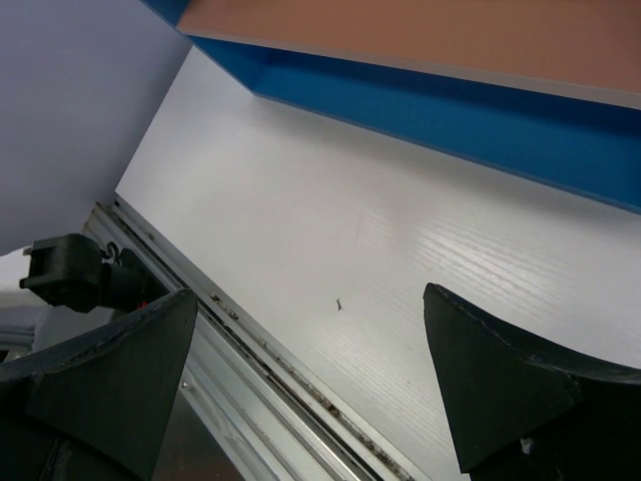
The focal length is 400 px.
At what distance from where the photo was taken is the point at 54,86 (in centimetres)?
65.5

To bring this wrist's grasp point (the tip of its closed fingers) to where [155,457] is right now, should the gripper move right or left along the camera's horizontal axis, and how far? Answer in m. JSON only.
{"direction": "left", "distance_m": 0.043}

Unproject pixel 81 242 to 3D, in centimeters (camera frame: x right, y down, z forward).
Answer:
(-30.5, -0.2, 49.8)

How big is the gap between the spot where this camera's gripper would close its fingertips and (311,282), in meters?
0.271

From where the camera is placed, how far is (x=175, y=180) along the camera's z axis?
63.1cm

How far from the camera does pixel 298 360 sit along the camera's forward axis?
0.401 metres

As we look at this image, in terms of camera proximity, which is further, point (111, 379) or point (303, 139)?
point (303, 139)

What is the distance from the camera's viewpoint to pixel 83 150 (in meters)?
0.722

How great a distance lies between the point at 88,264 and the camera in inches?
19.31

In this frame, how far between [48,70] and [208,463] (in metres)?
0.653

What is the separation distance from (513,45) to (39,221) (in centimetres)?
81.0

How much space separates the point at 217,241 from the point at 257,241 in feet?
0.243

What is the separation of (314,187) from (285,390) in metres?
0.222

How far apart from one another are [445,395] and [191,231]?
19.74 inches

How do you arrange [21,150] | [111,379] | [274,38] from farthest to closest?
1. [21,150]
2. [274,38]
3. [111,379]

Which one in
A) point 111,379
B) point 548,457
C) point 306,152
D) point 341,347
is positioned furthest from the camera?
point 306,152

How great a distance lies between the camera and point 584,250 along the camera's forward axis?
11.29 inches

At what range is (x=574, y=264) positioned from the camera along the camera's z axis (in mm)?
288

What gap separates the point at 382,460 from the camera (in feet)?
1.074

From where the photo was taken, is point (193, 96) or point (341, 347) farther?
point (193, 96)

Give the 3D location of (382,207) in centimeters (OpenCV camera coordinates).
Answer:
(6.0, -3.5, 39.7)

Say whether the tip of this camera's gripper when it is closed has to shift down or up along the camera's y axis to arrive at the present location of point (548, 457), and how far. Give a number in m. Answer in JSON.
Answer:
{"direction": "down", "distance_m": 0.019}

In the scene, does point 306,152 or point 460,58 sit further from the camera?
point 306,152

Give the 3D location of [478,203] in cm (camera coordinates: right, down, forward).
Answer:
(13.5, -3.4, 34.2)

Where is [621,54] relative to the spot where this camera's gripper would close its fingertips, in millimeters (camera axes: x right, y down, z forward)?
(141, -105, 28)

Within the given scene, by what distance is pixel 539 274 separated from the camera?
299 millimetres

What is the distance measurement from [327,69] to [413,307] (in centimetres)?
31.4
